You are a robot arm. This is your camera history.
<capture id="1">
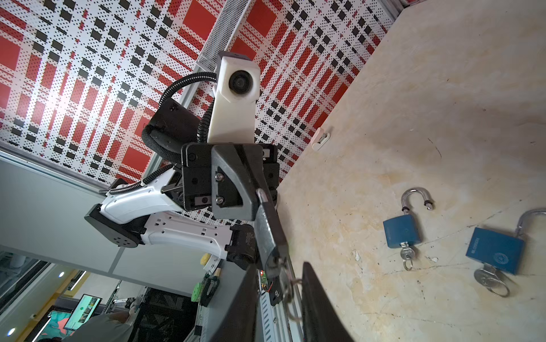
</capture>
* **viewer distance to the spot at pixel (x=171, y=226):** 44.5 centimetres
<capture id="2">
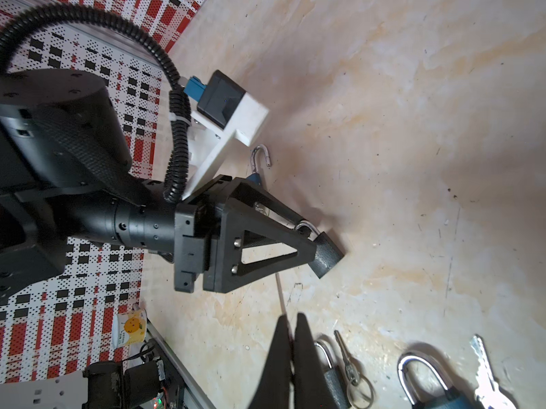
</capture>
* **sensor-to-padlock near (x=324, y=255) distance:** 20.0 centimetres
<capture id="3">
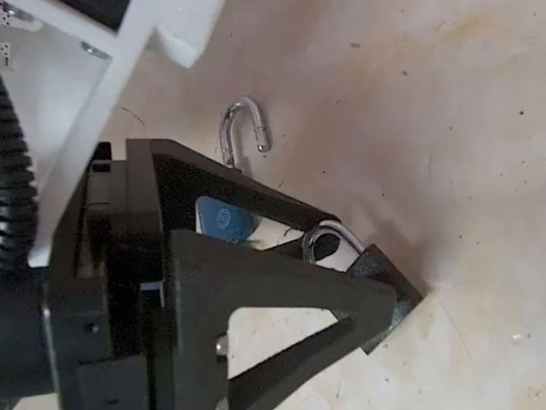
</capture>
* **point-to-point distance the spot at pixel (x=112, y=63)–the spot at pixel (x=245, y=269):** 5.7 centimetres
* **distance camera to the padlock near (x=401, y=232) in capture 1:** 28.9 centimetres
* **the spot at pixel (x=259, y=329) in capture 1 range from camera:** 46.6 centimetres
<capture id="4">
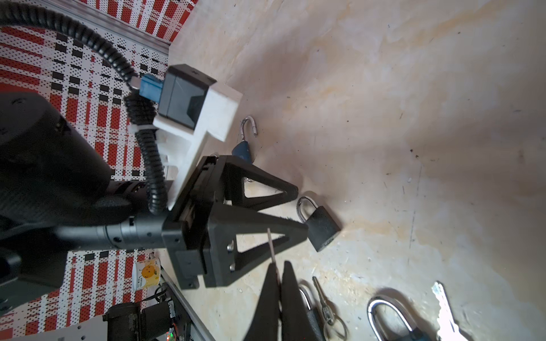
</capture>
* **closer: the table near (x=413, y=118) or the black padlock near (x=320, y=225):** the table
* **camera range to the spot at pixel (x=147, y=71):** 72.1 centimetres
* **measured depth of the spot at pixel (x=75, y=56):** 58.9 centimetres
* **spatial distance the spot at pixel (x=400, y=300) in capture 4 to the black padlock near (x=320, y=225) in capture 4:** 7.6 centimetres
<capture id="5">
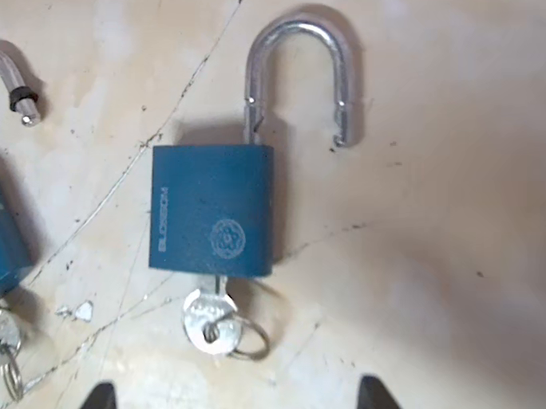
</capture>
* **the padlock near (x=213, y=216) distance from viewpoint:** 15.2 centimetres
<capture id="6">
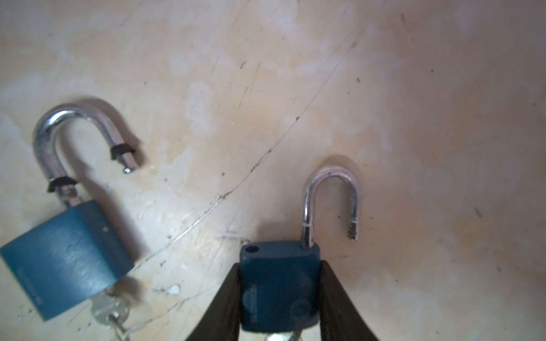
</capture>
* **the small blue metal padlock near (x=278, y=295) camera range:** 8.2 centimetres
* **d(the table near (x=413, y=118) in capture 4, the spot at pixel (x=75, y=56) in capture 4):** 89.6 centimetres
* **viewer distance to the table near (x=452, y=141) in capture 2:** 14.8 centimetres
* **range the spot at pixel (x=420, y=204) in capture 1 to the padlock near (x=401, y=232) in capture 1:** 5.2 centimetres
